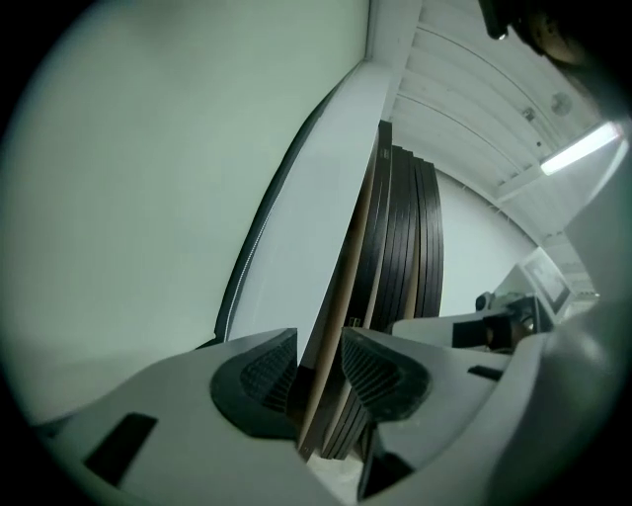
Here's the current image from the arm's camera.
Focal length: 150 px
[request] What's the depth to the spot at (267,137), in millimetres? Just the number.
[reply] 302
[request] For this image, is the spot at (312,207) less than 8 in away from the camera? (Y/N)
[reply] N.
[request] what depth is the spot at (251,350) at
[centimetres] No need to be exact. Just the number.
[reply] 6
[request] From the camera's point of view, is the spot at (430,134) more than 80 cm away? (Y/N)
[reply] Y.
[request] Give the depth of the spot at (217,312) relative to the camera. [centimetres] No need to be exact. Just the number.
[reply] 37
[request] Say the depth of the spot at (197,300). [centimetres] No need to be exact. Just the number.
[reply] 27
